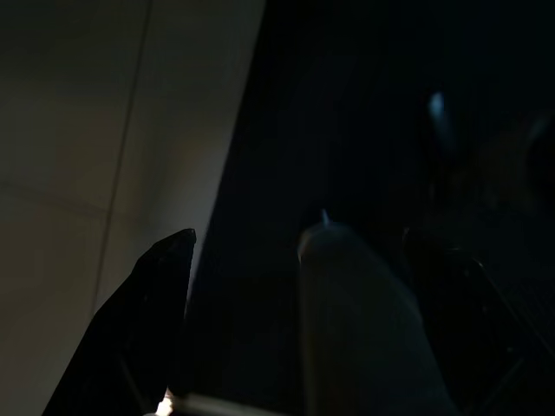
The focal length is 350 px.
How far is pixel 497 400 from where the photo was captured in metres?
0.07

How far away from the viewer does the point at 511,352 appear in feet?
0.21

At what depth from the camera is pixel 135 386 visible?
0.245ft

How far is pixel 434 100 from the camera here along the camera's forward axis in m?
0.51

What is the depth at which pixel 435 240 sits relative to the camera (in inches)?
3.73

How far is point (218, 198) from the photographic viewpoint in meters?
0.56

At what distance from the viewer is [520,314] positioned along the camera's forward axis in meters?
0.07
